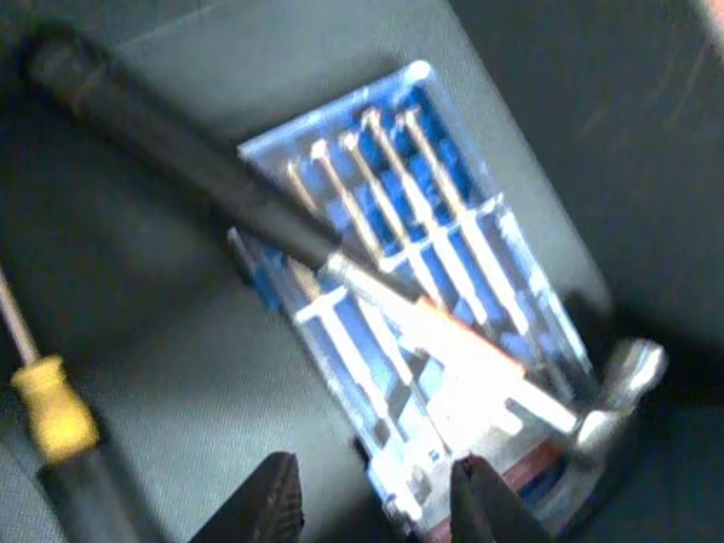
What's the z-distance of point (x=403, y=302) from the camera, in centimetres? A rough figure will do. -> 14
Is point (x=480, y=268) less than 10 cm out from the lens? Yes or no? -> No.
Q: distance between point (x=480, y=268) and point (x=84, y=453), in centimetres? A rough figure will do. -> 12
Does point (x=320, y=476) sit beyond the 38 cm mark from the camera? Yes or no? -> No.
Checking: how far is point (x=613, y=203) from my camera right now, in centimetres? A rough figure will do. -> 17
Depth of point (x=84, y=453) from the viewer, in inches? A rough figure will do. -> 5
